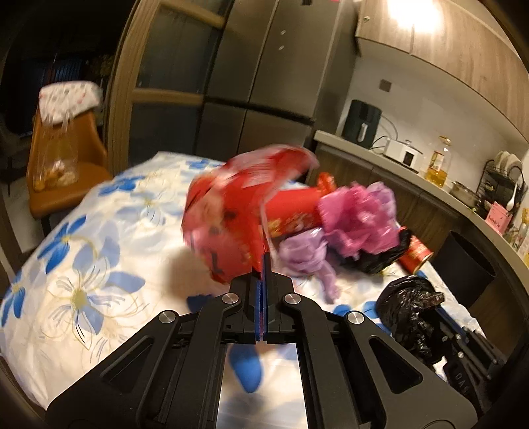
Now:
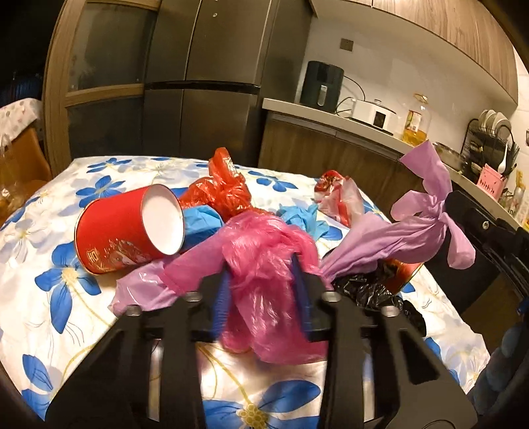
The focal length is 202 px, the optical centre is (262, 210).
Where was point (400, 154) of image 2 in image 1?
[422, 190]
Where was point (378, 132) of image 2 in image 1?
[406, 170]
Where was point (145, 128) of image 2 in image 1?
[201, 137]
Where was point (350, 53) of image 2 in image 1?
[388, 93]
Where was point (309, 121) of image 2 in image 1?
[352, 156]
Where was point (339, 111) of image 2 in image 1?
[374, 147]
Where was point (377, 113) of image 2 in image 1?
[407, 153]
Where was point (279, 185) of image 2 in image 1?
hidden
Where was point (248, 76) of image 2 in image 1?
[307, 109]
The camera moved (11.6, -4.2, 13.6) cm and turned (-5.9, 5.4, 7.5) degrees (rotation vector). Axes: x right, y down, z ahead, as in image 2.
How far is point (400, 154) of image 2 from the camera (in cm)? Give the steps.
In image 1: (422, 190)
Lens distortion: too large to triangulate
Estimated depth ≈ 68.2 cm
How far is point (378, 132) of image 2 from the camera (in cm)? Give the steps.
In image 1: (406, 170)
Lens distortion: too large to triangulate
Estimated depth ≈ 66.6 cm
